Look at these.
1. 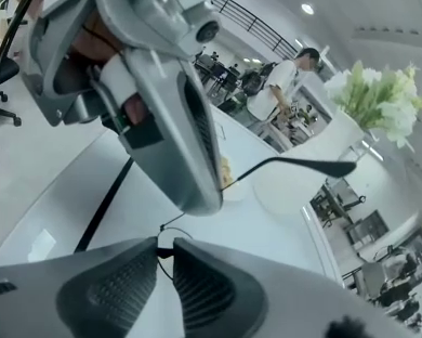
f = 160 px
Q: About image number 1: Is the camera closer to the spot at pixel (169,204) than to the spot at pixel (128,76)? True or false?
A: False
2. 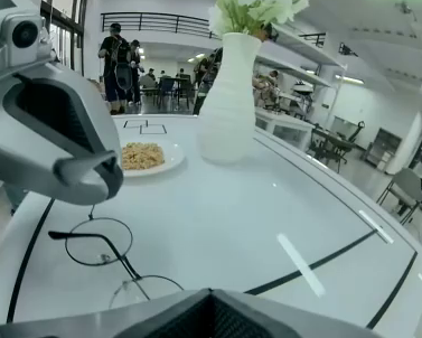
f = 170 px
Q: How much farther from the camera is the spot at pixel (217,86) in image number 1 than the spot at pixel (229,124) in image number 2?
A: 3.592 metres
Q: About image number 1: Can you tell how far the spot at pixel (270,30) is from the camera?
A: 4.585 metres
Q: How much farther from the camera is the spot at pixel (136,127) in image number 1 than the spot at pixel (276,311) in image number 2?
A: 0.037 metres
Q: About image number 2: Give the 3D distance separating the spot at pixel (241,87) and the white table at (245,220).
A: 0.197 metres
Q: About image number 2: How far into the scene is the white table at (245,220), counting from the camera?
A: 0.178 metres
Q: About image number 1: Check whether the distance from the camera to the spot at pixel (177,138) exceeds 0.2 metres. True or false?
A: False
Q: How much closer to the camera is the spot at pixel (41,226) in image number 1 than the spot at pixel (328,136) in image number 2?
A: 2.258 metres
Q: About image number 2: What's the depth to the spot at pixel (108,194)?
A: 0.082 metres
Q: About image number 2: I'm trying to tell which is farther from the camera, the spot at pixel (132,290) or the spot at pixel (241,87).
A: The spot at pixel (241,87)
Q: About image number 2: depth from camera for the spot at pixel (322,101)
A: 2.717 metres
